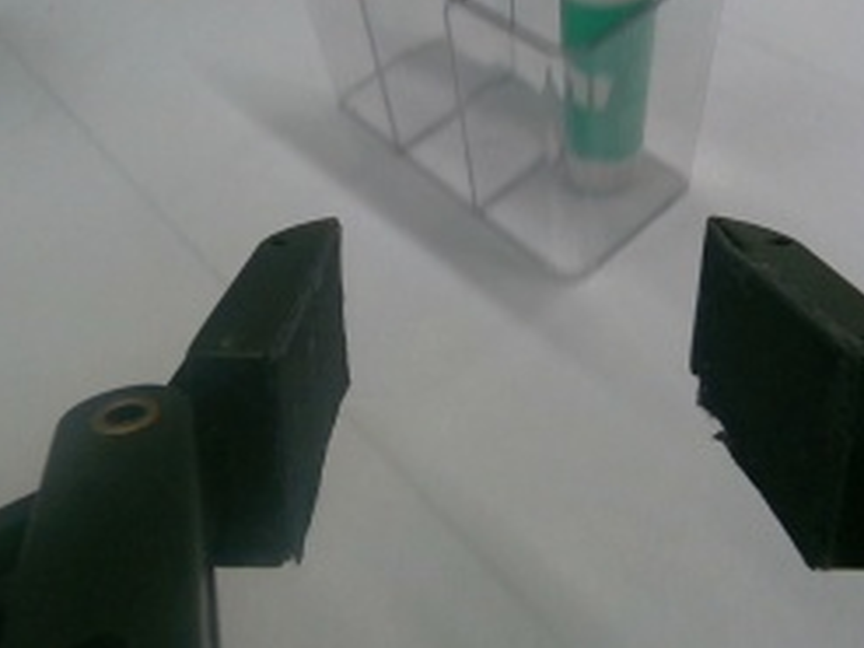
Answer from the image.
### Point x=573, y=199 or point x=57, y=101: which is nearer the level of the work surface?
point x=57, y=101

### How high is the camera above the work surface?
19.1 cm

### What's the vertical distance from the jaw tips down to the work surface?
9.9 cm

